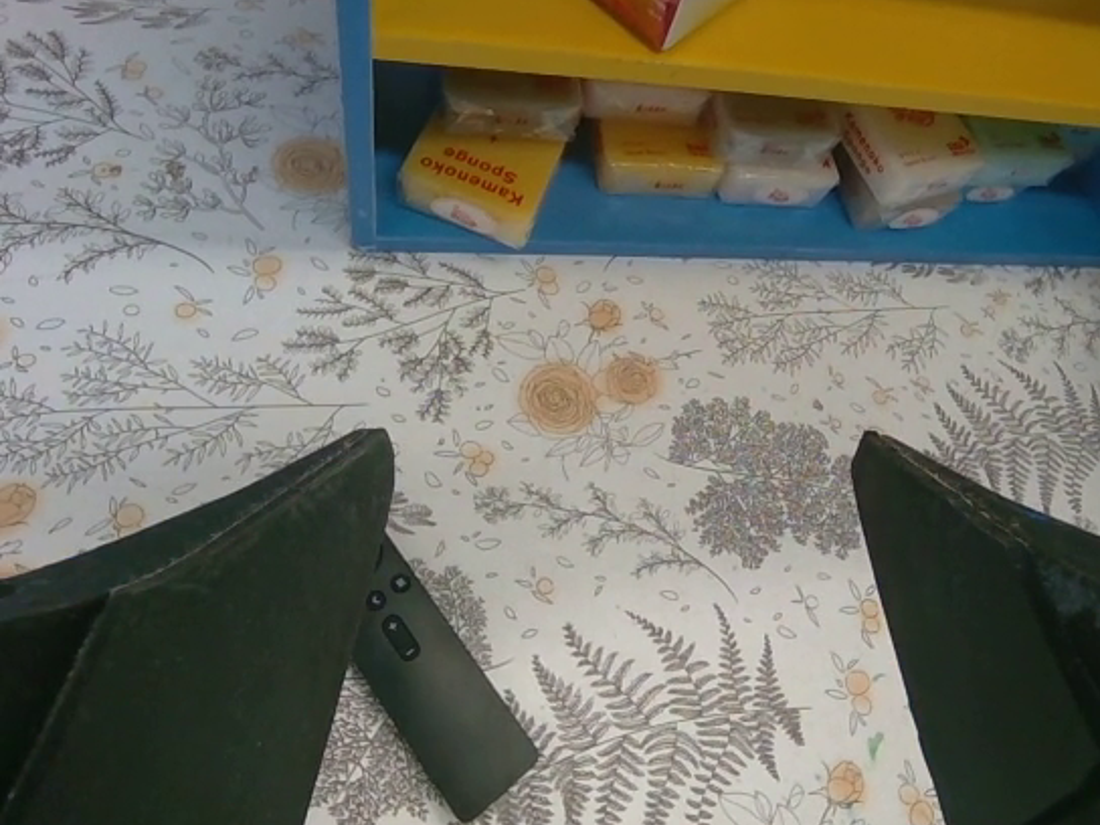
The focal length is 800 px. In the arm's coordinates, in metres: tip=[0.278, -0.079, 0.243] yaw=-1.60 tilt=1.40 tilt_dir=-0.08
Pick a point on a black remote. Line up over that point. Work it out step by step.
Black remote: pixel (441, 702)
Where the gripper would land: (475, 646)
Gap right in the picture ≈ -0.012 m
Gap up in the picture ≈ -0.024 m
Picture right, in the arm's axes = (cos(yaw), sin(yaw)) = (cos(-1.60), sin(-1.60)) = (-0.029, -1.000)
Picture up, in the arm's axes = (-sin(yaw), cos(yaw)) = (1.000, -0.029)
Move = gap right × picture right + gap up × picture up = -0.012 × (-0.029, -1.000) + (-0.024) × (1.000, -0.029) = (-0.024, 0.013) m
New position = tip + move = (0.278, -0.079) + (-0.024, 0.013) = (0.254, -0.066) m
Distance to move = √((-0.024)² + 0.013²) = 0.027 m
Lined up before moving (within 0.02 m)? 0.027 ≥ 0.02, so no
